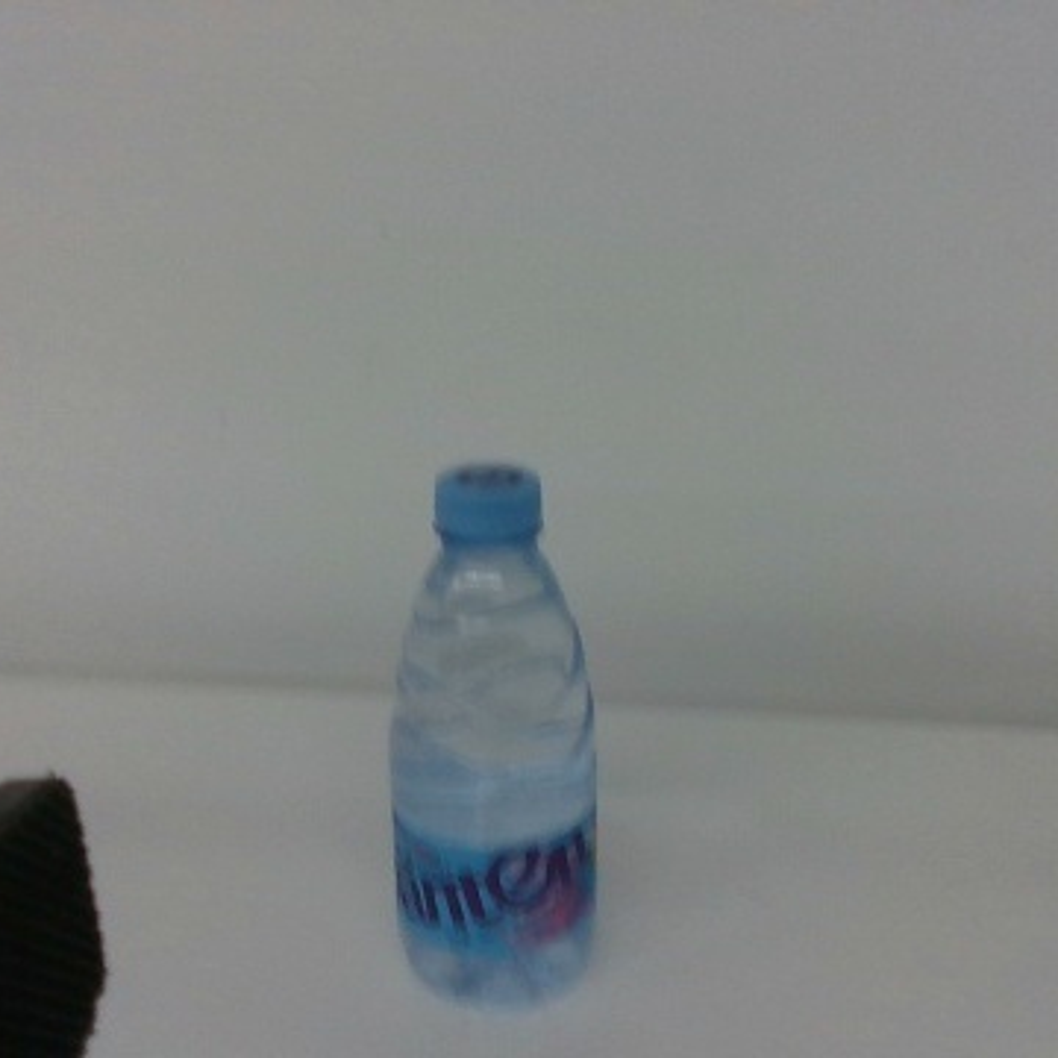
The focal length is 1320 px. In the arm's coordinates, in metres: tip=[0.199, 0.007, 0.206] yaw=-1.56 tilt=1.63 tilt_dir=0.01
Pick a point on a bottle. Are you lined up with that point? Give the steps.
Bottle: pixel (495, 768)
Where the gripper would land if lowered straight down: below the picture
Gap right in the picture ~ -0.021 m
Gap up in the picture ~ 0.238 m
Picture right, in the arm's axes = (cos(yaw), sin(yaw)) = (cos(-1.56), sin(-1.56)) = (0.011, -1.000)
Picture up, in the arm's axes = (-sin(yaw), cos(yaw)) = (1.000, 0.011)
Move = gap right * picture right + gap up * picture up = -0.021 * (0.011, -1.000) + 0.238 * (1.000, 0.011) = (0.238, 0.024) m
New position = tip + move = (0.199, 0.007) + (0.238, 0.024) = (0.437, 0.031) m
Distance to move = sqrt(0.238**2 + 0.024**2) = 0.239 m
Lined up (within 0.02 m)? 0.239 >= 0.02, so no
